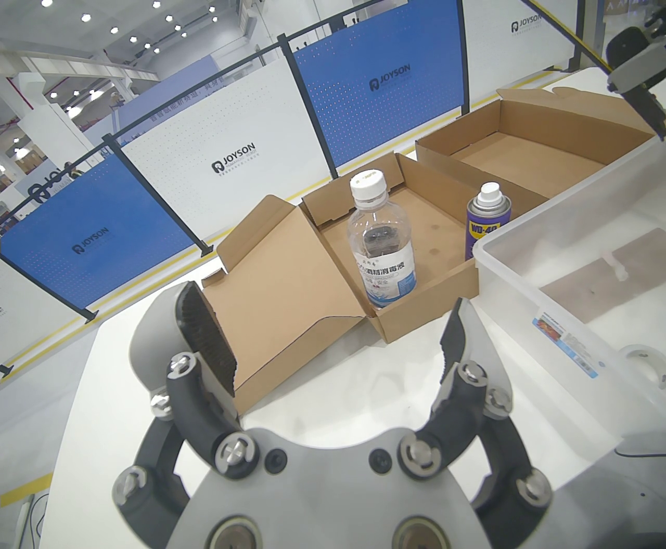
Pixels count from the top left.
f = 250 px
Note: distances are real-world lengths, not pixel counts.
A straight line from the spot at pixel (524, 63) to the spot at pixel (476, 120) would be 3.06 m long.
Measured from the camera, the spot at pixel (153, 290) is 2.32 m away.
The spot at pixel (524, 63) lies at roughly 2.25 m from the camera.
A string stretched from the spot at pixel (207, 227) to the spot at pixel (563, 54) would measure 4.11 m.
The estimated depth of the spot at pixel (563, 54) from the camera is 2.25 m.
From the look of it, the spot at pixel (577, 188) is 0.24 m from the camera.
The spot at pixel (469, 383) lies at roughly 0.08 m from the camera.
